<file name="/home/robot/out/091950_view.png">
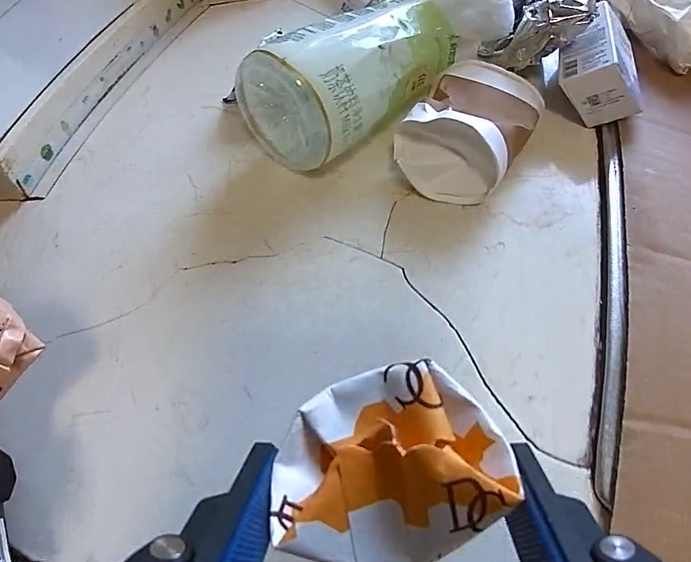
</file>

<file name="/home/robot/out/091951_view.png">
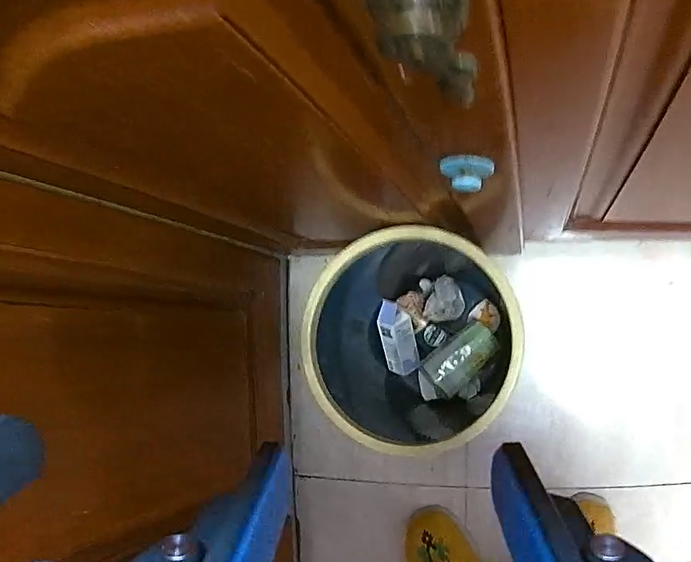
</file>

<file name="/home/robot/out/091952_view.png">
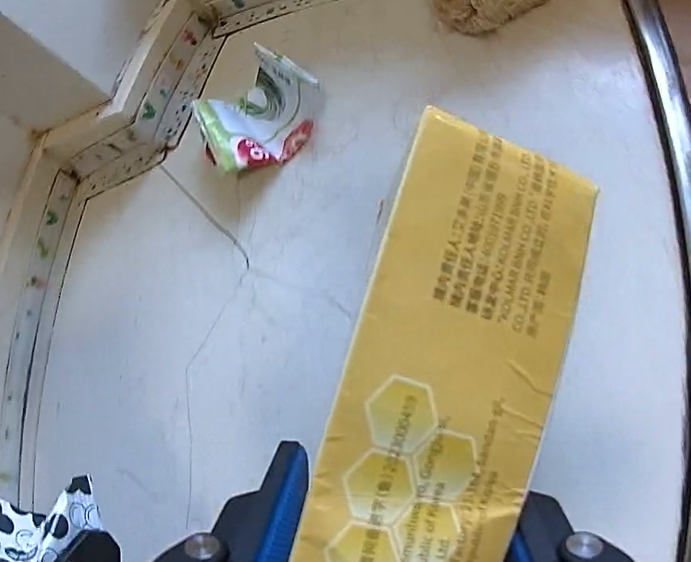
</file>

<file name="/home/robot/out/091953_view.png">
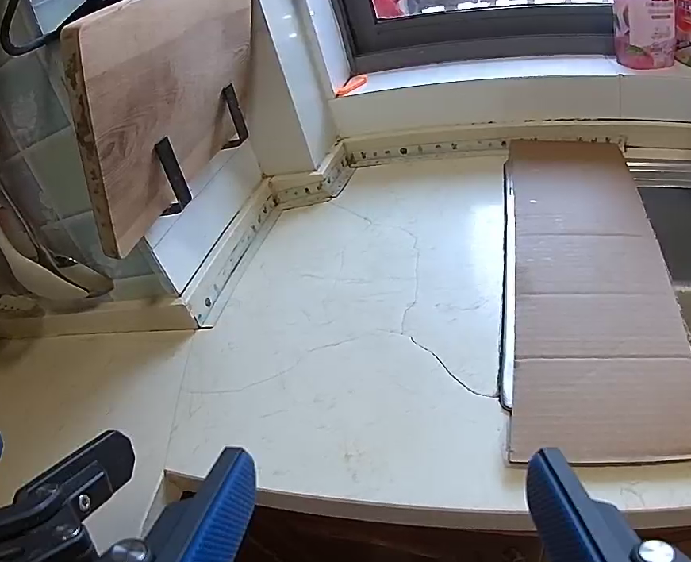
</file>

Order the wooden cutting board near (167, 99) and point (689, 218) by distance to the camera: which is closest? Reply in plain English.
Out of the wooden cutting board near (167, 99) and point (689, 218), closest to the camera is the wooden cutting board near (167, 99).
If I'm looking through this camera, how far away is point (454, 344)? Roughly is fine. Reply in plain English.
The camera sees point (454, 344) at a depth of 426 millimetres.
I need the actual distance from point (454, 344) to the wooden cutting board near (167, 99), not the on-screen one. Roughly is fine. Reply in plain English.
The distance separating point (454, 344) and the wooden cutting board near (167, 99) is roughly 355 millimetres.
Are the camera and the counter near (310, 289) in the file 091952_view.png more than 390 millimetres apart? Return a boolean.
False
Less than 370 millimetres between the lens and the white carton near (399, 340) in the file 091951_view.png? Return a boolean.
False
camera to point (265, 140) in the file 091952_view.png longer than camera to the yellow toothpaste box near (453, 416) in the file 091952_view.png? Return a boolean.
True
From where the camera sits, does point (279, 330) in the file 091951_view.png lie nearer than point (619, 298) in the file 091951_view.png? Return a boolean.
False
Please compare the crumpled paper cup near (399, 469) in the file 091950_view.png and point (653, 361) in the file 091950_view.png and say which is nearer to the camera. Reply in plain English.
For the crumpled paper cup near (399, 469) in the file 091950_view.png versus point (653, 361) in the file 091950_view.png, closer to the camera is the crumpled paper cup near (399, 469) in the file 091950_view.png.
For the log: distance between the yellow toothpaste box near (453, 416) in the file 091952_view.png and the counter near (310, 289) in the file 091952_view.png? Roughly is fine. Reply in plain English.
The yellow toothpaste box near (453, 416) in the file 091952_view.png and the counter near (310, 289) in the file 091952_view.png are 115 millimetres apart.
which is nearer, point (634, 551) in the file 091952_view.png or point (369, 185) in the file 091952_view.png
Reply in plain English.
Depth-wise, of point (634, 551) in the file 091952_view.png and point (369, 185) in the file 091952_view.png, the nearer is point (634, 551) in the file 091952_view.png.
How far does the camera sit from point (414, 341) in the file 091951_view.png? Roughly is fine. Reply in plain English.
Measured from the camera, point (414, 341) in the file 091951_view.png is 679 millimetres away.
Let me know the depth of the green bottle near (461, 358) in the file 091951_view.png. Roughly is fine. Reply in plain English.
Looking through the camera, the green bottle near (461, 358) in the file 091951_view.png is about 616 millimetres away.
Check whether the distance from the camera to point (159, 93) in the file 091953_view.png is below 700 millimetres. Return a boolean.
True
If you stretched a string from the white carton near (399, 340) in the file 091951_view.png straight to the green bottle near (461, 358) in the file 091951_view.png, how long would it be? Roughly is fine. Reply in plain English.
The estimated distance from the green bottle near (461, 358) in the file 091951_view.png to the white carton near (399, 340) in the file 091951_view.png is 100 millimetres.
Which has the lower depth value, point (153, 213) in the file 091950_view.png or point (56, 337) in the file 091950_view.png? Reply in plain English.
Comparing point (153, 213) in the file 091950_view.png with point (56, 337) in the file 091950_view.png, the nearer to the camera is point (56, 337) in the file 091950_view.png.
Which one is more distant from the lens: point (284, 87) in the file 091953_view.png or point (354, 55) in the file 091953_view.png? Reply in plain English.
Checking point (284, 87) in the file 091953_view.png against point (354, 55) in the file 091953_view.png, the farther from the camera turns out to be point (354, 55) in the file 091953_view.png.
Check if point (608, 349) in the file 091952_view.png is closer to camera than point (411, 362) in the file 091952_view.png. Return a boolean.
False
